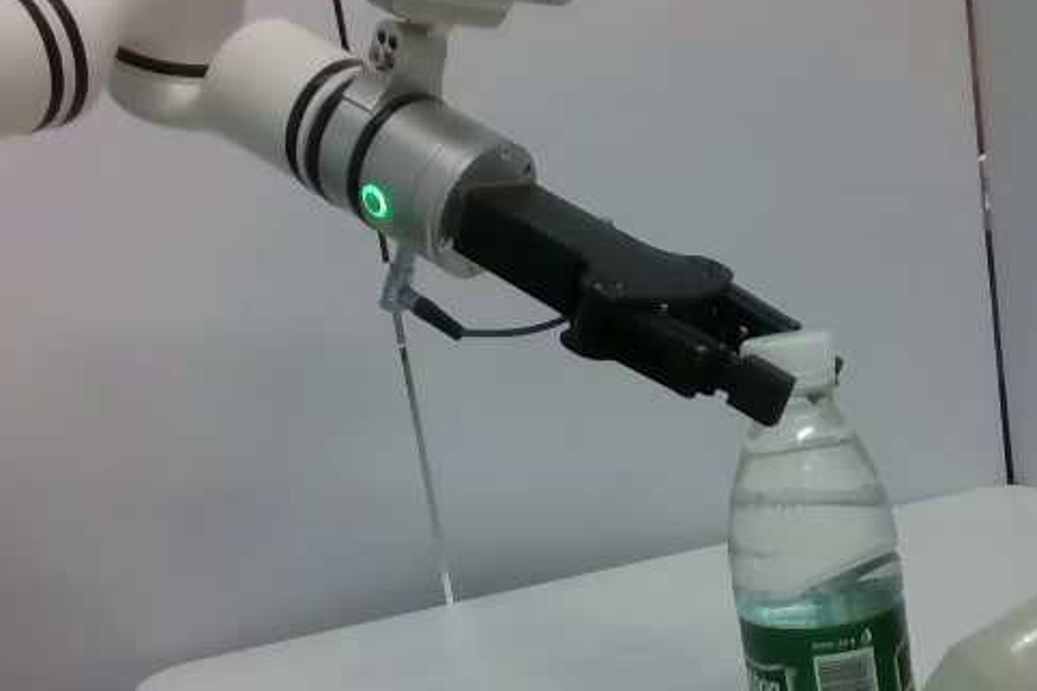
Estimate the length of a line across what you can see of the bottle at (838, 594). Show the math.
True size ~ 5.9 cm
Endpoints: (737, 609), (903, 585)
Size in the image = sqrt((903 - 737)**2 + (609 - 585)**2) = 168 px
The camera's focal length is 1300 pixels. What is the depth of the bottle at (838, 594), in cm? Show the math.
Distance from the camera = focal length * true size / size in the image = 1300 * 5.9 / 168 = 45.7 cm
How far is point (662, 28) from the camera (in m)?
0.819
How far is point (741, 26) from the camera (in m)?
0.829
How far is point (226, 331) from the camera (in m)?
0.800
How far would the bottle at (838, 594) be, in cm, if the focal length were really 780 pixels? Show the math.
Distance from the camera = focal length * true size / size in the image = 780 * 5.9 / 168 = 27.4 cm
